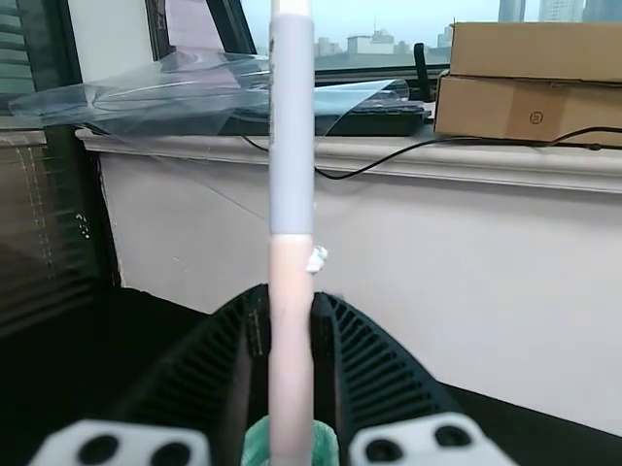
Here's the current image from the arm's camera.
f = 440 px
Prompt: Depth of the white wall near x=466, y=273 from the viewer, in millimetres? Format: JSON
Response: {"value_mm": 477}

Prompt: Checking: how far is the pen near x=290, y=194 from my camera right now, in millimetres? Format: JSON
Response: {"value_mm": 134}

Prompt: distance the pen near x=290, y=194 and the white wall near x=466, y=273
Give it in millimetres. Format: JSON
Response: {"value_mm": 391}

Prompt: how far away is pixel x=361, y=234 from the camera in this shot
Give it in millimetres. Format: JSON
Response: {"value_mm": 530}

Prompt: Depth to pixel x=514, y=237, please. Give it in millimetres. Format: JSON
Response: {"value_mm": 440}

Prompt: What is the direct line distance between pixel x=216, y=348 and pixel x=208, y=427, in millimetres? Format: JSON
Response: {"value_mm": 23}

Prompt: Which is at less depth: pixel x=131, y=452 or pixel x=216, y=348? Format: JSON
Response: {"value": "pixel x=131, y=452"}

